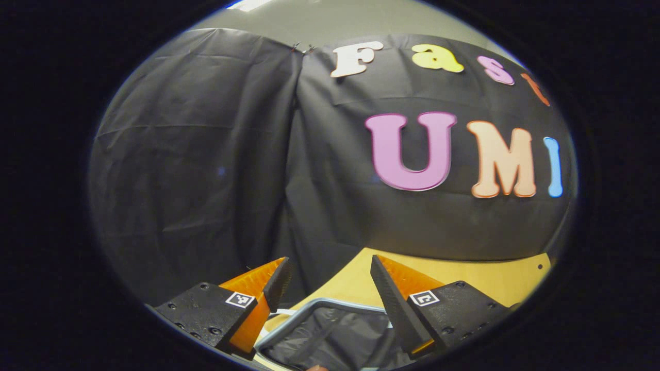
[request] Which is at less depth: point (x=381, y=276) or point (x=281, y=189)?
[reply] point (x=381, y=276)
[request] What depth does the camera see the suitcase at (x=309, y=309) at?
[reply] 29.8 cm
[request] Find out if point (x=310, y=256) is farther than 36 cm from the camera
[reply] yes
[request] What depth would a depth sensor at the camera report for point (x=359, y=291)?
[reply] 41.7 cm
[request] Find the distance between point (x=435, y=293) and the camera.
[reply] 6.1 cm
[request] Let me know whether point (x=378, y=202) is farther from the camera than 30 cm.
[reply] yes
